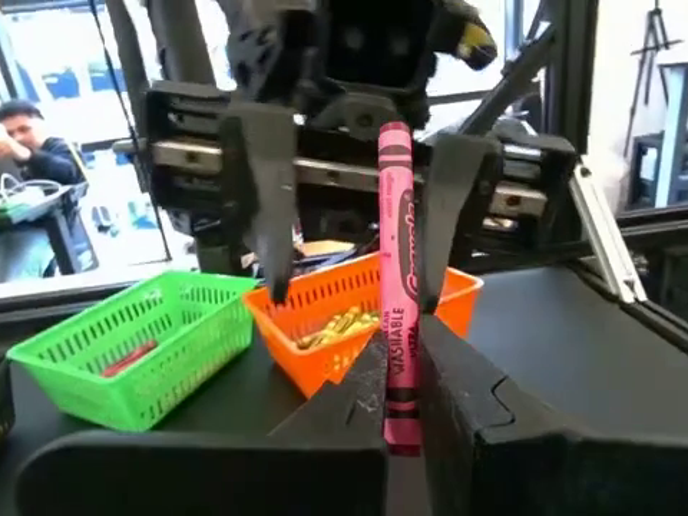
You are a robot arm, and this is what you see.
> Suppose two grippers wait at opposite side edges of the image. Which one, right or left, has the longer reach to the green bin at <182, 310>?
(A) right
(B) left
A
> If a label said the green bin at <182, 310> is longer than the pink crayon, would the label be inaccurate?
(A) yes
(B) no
B
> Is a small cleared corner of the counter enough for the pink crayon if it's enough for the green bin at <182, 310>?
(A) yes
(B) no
A
